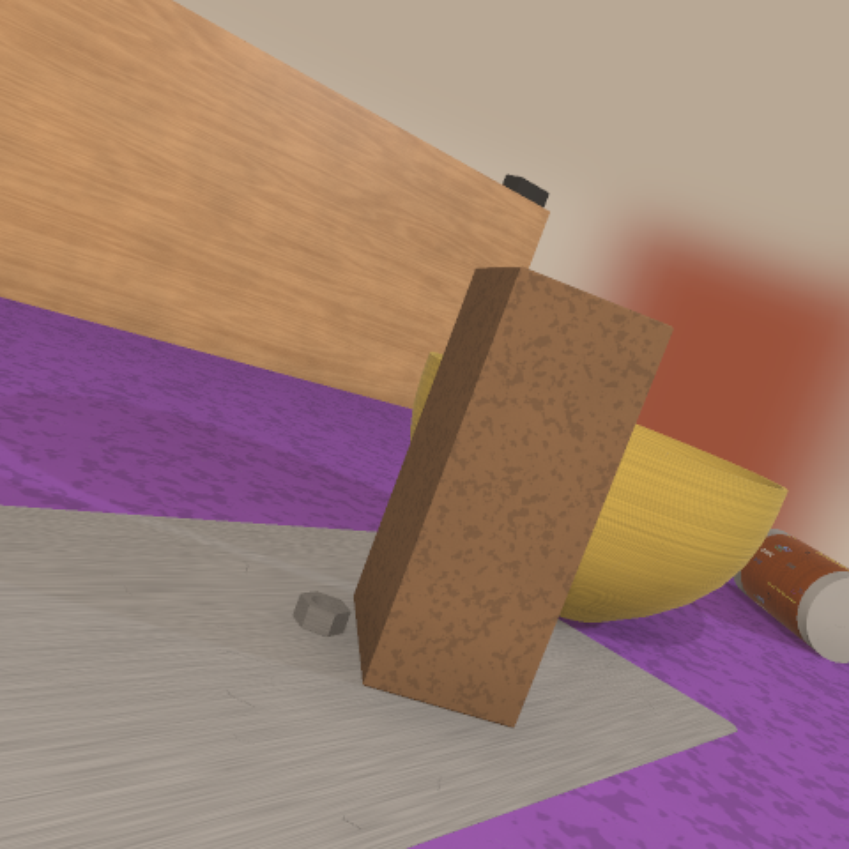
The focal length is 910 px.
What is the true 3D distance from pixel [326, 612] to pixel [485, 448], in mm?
100
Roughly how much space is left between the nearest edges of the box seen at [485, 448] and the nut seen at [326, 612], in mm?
6
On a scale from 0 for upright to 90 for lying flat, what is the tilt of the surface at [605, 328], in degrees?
0
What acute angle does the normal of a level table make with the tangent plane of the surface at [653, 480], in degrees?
2
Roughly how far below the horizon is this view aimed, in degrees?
7
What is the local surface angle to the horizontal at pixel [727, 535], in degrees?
83
